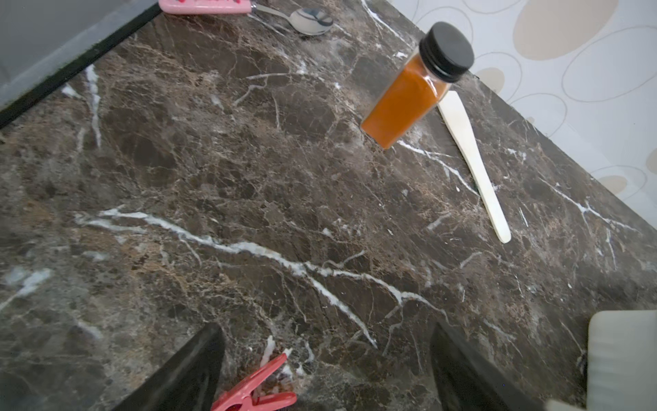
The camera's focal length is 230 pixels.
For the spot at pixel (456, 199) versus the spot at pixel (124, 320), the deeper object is the spot at pixel (456, 199).
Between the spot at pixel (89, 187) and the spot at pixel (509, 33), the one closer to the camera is the spot at pixel (89, 187).
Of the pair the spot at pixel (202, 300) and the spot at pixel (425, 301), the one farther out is the spot at pixel (425, 301).
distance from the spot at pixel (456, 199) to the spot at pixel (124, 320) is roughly 32.9 cm
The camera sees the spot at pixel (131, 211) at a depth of 16.4 cm.
